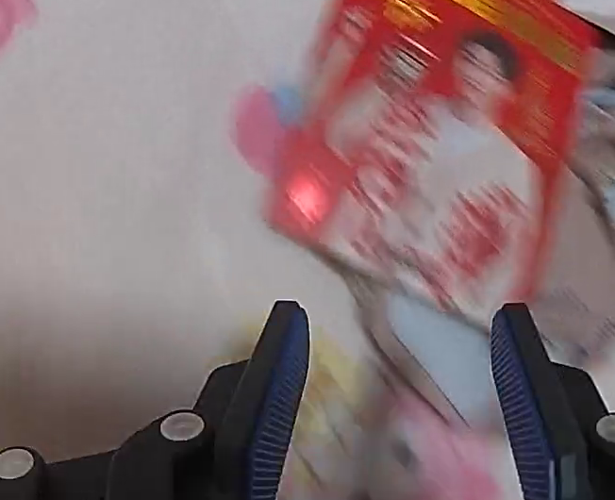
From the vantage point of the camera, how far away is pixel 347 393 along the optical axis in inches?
6.49

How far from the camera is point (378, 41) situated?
180 mm

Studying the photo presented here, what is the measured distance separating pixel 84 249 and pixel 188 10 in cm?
7.4

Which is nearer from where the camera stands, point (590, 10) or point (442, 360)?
point (442, 360)

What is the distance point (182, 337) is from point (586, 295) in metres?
0.133

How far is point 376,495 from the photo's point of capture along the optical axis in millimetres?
163

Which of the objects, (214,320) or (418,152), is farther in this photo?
(418,152)

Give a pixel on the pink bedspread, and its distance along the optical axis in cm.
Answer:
(20,83), 13.4 cm

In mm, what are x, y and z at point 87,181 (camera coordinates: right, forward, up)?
(-57, 141, 16)

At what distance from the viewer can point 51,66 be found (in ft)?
0.453

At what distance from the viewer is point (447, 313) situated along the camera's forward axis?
0.575 feet

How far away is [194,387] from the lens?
149 mm

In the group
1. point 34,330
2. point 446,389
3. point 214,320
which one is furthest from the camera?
point 446,389

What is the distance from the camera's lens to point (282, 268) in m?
0.163

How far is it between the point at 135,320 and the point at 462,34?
144 mm

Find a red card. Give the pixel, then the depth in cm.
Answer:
[446, 113], 18.1 cm

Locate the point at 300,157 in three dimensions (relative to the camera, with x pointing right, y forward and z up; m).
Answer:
(-0.002, 0.168, 0.027)

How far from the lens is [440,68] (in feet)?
0.604
